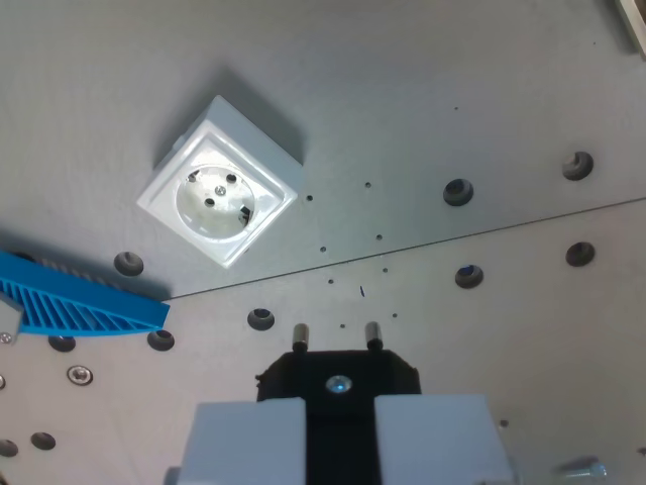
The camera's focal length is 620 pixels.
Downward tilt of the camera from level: 62°
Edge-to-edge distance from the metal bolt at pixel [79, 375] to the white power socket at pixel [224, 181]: 15.4 centimeters
